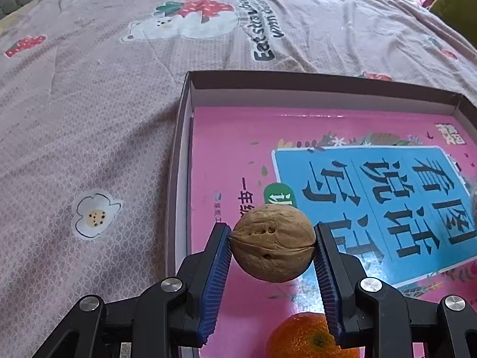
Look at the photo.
Depth comparison between the shallow box at (183, 137) and the orange tangerine at (309, 353): which is farther?
The shallow box.
Depth comparison between the brown walnut at (272, 241) and the mauve printed sheet at (51, 128): which is farther?
The mauve printed sheet.
How much is the width of the brown walnut at (272, 241)? Use m. A rough figure will do.
0.03 metres.
